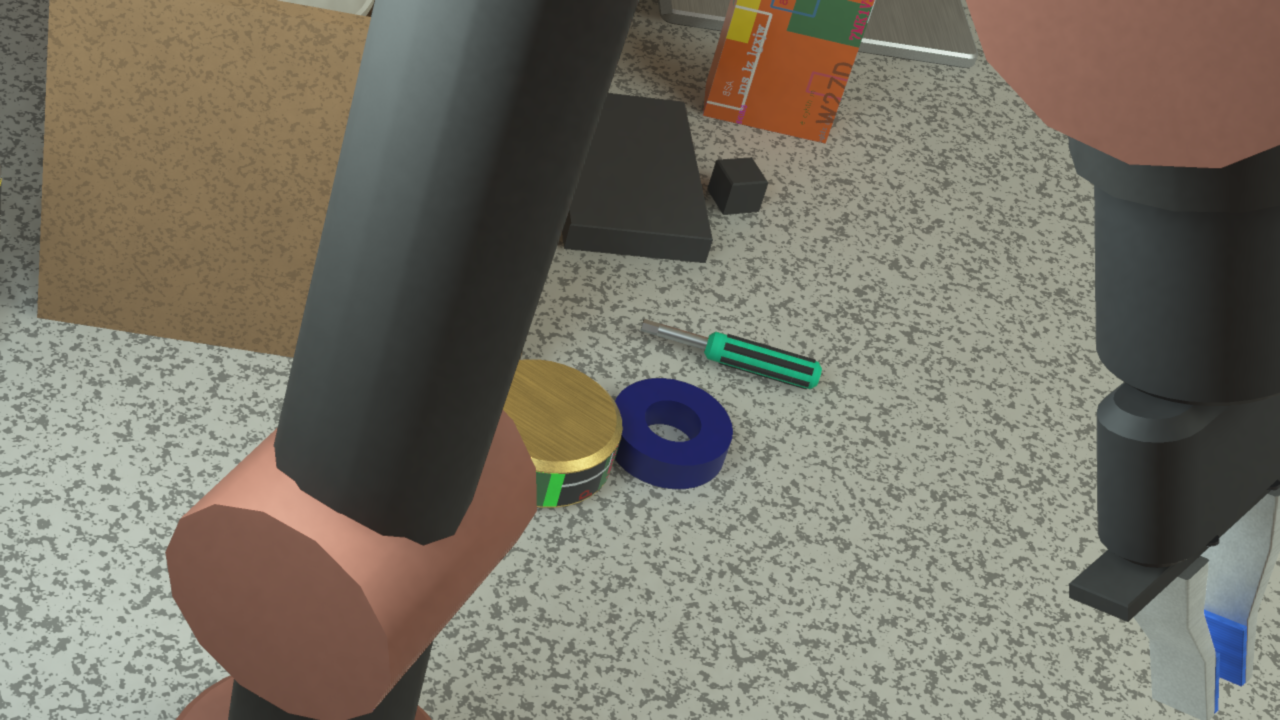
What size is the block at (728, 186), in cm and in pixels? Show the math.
Actual size ~ 3.9 cm
Opposite edges: (707, 188), (767, 183)
Apparent size = sqrt((767 - 707)**2 + (188 - 183)**2) = 60 px
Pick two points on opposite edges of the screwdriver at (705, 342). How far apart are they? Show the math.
Actual size ~ 10.7 cm
Opposite edges: (642, 324), (819, 377)
Apparent size = sqrt((819 - 642)**2 + (377 - 324)**2) = 185 px
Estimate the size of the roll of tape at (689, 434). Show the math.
Actual size ~ 6.3 cm
Opposite edges: (621, 434), (732, 434)
Apparent size = 732 - 621 = 111 px
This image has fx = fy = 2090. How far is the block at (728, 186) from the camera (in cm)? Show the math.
Distance from the camera = focal length * actual size / apparent size = 2090 * 3.9 / 60 = 135.8 cm
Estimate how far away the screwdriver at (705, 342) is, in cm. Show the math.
Distance from the camera = focal length * actual size / apparent size = 2090 * 10.7 / 185 = 120.9 cm
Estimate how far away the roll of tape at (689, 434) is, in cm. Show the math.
Distance from the camera = focal length * actual size / apparent size = 2090 * 6.3 / 111 = 118.6 cm
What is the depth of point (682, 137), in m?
1.345
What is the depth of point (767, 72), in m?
1.377
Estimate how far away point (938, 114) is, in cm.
146.9
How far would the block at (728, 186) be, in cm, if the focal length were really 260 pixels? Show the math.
Distance from the camera = focal length * actual size / apparent size = 260 * 3.9 / 60 = 16.9 cm
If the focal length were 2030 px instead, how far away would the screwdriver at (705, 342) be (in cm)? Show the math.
Distance from the camera = focal length * actual size / apparent size = 2030 * 10.7 / 185 = 117.4 cm
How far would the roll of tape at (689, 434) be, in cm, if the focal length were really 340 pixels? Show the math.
Distance from the camera = focal length * actual size / apparent size = 340 * 6.3 / 111 = 19.3 cm
